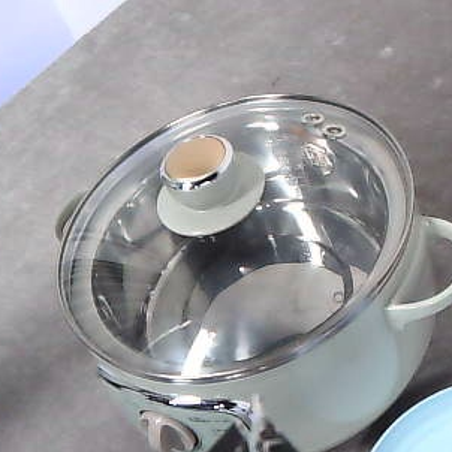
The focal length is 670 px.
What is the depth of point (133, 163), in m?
0.48
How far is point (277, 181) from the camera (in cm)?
51.4
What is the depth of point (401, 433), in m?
0.44
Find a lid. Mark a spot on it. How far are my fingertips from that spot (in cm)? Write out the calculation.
Where the fingertips would meet: at (252, 437), depth ≈ 13.4 cm
Lid: at (289, 228), depth ≈ 53.5 cm
Ahead = object depth - fingertip depth = 53.5 - 13.4 = 40.1 cm
Right of the fingertips ≈ 2.9 cm
Down from the fingertips ≈ -8.9 cm
Straight-line distance = sqrt(ahead^2 + right^2 + down^2) = sqrt(40.1^2 + 2.9^2 + (-8.9)^2) = 41.2 cm
